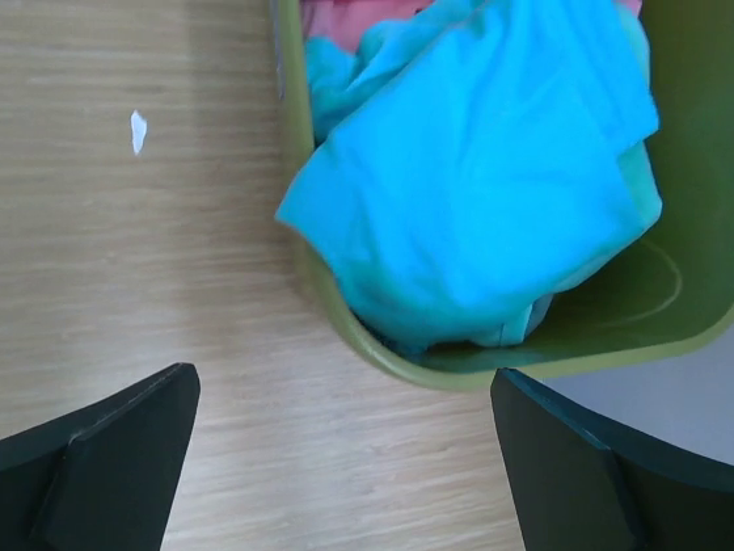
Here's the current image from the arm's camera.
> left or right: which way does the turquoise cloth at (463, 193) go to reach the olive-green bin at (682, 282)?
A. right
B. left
A. right
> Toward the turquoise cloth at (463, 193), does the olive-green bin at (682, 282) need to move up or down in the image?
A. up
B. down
A. up
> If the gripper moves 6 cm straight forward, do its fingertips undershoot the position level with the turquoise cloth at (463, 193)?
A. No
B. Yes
B. Yes
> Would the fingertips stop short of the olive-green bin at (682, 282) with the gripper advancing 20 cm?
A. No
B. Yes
A. No
